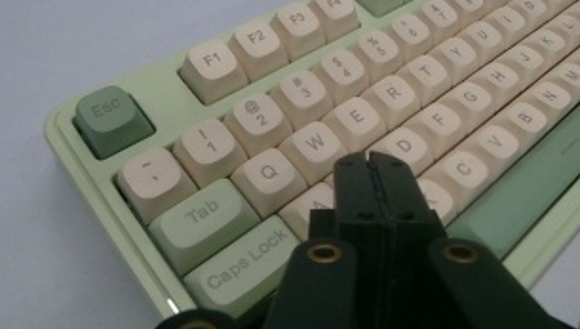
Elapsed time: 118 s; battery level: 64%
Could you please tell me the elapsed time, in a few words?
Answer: 118 seconds
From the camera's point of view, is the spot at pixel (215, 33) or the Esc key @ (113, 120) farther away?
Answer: The spot at pixel (215, 33).
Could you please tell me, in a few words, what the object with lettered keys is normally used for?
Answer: Typing on a computer
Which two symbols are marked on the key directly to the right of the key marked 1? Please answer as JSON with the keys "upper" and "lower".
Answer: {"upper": "@", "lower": "2"}
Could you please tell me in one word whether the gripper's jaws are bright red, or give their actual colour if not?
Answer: Black
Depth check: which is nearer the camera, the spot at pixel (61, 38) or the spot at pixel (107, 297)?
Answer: The spot at pixel (107, 297).
